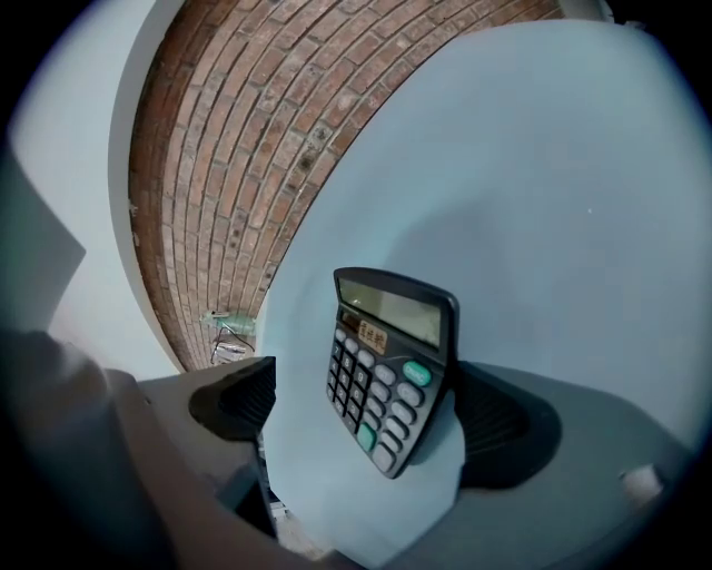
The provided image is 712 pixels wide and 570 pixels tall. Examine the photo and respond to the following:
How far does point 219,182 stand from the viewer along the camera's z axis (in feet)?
1.26

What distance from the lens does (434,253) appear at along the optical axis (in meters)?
0.14

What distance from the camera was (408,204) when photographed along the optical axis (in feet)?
0.60

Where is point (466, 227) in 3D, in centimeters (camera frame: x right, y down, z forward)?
(8.6, -4.2, 11.9)

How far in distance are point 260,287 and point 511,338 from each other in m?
0.87

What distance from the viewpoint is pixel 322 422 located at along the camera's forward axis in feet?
0.63

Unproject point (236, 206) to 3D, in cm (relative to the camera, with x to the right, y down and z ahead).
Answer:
(-40.4, -24.2, 45.6)

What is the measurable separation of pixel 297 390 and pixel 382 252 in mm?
289

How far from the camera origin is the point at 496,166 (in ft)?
0.34

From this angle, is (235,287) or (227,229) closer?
(227,229)

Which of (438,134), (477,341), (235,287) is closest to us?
(477,341)

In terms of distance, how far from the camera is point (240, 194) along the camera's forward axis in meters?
0.43

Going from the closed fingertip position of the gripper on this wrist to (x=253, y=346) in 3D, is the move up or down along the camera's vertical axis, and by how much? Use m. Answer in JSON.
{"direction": "down", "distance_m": 0.262}

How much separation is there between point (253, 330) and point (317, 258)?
0.72 m

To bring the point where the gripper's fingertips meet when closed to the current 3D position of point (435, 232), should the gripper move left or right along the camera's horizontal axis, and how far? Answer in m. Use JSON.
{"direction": "right", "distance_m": 0.077}

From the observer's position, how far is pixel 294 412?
260 mm

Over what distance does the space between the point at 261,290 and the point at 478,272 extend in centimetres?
85.5

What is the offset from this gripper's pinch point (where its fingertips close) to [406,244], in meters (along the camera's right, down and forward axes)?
(0.056, -0.091, 0.065)

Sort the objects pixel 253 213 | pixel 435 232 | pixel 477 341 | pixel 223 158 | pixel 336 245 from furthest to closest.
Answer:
pixel 253 213
pixel 223 158
pixel 336 245
pixel 435 232
pixel 477 341

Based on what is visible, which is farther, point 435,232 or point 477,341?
point 435,232

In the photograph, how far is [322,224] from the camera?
0.40 metres

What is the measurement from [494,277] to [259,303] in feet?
3.14

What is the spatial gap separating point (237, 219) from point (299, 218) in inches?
8.72

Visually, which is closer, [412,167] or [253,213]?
[412,167]

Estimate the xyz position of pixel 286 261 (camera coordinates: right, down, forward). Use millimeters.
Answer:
(-268, -70, 587)

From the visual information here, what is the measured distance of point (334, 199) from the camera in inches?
15.09

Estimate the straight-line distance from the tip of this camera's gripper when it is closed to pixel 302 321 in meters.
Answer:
0.25
